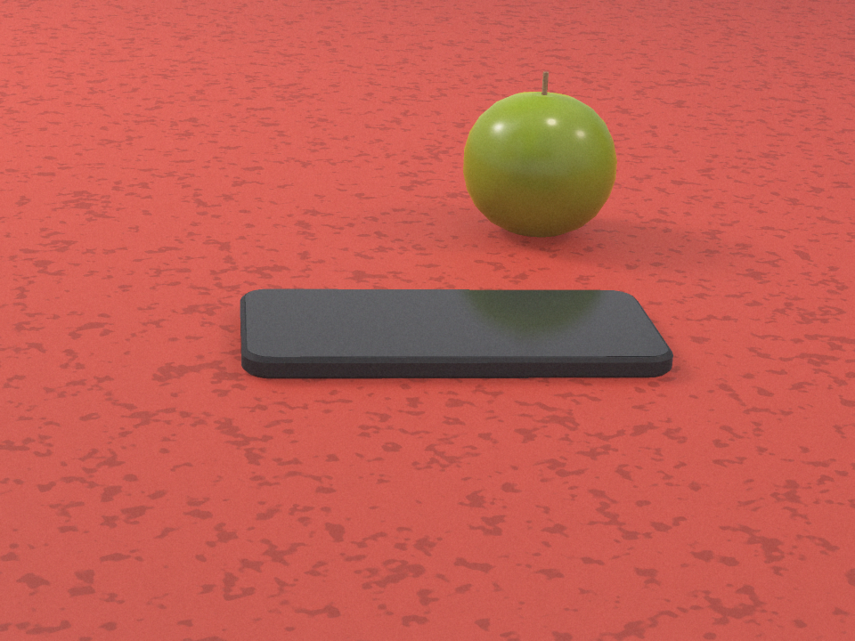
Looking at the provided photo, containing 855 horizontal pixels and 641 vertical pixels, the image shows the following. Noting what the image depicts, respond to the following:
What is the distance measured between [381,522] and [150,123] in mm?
491

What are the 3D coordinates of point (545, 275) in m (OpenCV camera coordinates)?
(0.050, -0.019, 0.713)

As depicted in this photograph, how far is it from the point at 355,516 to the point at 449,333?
0.138 meters

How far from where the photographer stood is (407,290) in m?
0.662

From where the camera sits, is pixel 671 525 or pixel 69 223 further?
pixel 69 223

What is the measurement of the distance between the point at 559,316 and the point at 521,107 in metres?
0.134

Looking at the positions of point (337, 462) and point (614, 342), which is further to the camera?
point (614, 342)

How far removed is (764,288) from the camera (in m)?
0.709

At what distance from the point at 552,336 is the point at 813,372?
0.097 meters

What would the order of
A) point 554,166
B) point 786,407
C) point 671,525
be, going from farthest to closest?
point 554,166 > point 786,407 > point 671,525

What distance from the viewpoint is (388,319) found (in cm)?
63.1

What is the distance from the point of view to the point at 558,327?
0.631 metres

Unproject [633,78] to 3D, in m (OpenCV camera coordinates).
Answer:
(0.135, -0.159, 1.101)

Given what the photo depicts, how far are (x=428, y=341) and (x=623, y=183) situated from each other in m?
0.276

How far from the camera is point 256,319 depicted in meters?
0.625

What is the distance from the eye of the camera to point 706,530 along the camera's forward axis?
0.498 meters

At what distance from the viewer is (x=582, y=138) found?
0.732 meters

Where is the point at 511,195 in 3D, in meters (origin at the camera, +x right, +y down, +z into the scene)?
(0.037, -0.055, 0.733)

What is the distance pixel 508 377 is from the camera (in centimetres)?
60.2

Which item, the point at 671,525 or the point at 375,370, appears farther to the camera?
the point at 375,370

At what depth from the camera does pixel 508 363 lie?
0.599 meters

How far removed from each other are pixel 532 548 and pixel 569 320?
0.560ft

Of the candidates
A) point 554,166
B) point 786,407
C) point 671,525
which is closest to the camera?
point 671,525
